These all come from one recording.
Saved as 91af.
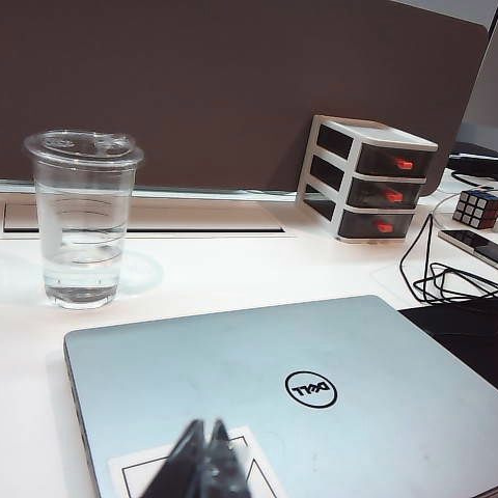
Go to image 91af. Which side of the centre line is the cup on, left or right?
Left.
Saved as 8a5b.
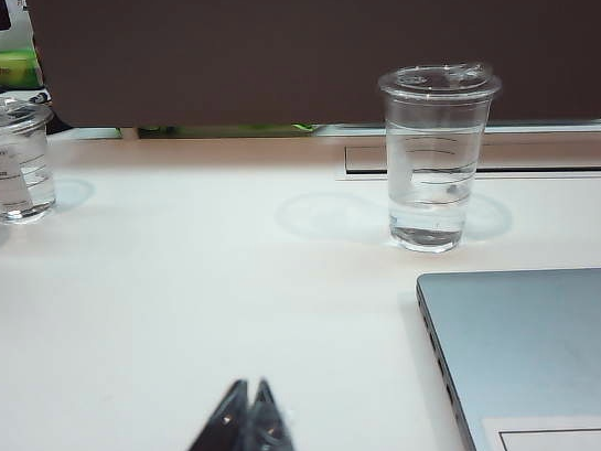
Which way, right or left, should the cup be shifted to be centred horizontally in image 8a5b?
Left.
